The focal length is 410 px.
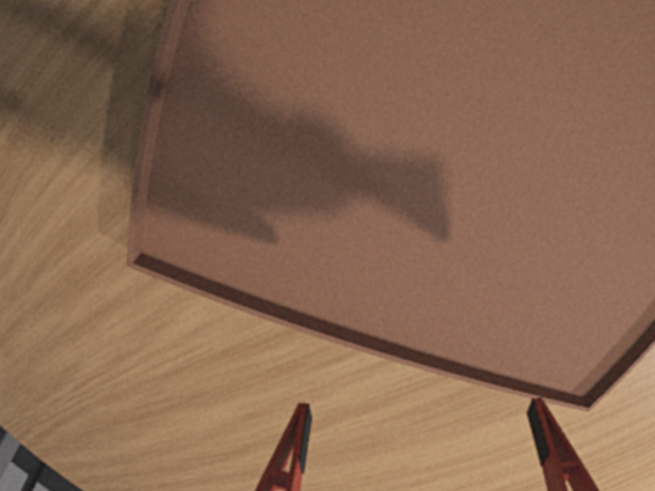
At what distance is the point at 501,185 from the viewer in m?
0.15

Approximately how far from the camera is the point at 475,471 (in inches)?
10.28

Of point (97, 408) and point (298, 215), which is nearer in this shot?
point (298, 215)

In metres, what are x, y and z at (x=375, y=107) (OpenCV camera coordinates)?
(0.016, -0.049, 0.141)

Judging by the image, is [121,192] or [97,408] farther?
[97,408]

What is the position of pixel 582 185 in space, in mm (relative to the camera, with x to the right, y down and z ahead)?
(102, -26, 143)

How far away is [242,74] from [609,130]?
14.2cm

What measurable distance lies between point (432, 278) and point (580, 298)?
3.01 inches

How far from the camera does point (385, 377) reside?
0.21 meters

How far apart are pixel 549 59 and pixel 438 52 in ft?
0.13

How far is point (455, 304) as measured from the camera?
0.18m

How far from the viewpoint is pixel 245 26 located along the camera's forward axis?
13.1 centimetres

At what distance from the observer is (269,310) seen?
0.19m

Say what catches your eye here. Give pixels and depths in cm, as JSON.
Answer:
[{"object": "tray", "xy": [459, 137], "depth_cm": 14.2}]

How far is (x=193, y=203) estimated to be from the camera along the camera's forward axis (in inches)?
6.68

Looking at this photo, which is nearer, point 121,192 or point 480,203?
point 480,203

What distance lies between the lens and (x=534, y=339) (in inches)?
7.31

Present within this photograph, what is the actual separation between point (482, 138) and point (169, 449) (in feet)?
1.03
